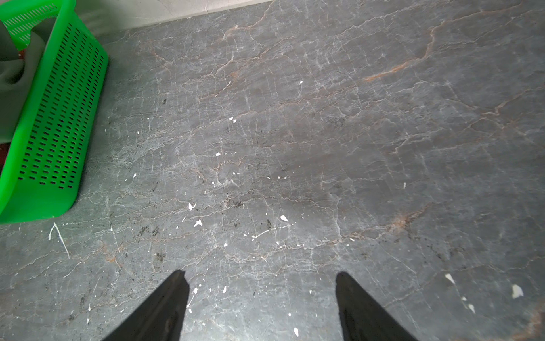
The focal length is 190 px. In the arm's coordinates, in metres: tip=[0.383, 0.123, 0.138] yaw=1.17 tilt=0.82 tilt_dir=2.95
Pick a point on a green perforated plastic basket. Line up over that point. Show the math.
Green perforated plastic basket: pixel (40, 176)
Going straight down, the gripper lands at: (288, 258)
Gap right in the picture ≈ -0.316 m
Gap up in the picture ≈ 0.090 m
Picture right, in the arm's axes = (cos(yaw), sin(yaw)) = (cos(1.17), sin(1.17)) = (0.390, 0.921)
Picture up, in the arm's axes = (-sin(yaw), cos(yaw)) = (-0.921, 0.390)
Move = gap right · picture right + gap up · picture up = -0.316 · (0.390, 0.921) + 0.090 · (-0.921, 0.390) = (-0.206, -0.256) m
Target = tip + move = (0.383, 0.123) + (-0.206, -0.256) = (0.177, -0.133) m
Length of the move = √((-0.206)² + (-0.256)²) = 0.329 m
Lined up before the move (within 0.02 m)? 0.329 ≥ 0.02, so no
